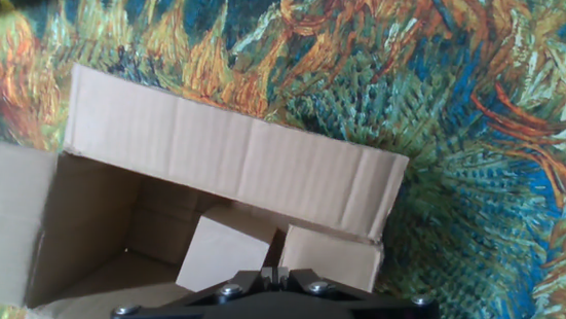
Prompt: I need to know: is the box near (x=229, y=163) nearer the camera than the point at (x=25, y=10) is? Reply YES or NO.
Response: YES

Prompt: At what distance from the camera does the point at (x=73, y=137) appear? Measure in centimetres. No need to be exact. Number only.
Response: 29

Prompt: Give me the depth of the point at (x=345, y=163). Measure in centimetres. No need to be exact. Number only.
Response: 26

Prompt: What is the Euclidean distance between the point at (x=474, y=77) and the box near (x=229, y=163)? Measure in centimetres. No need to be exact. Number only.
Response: 24

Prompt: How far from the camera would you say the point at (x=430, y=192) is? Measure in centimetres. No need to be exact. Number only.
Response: 41

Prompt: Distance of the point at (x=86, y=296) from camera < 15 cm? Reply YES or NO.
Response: NO

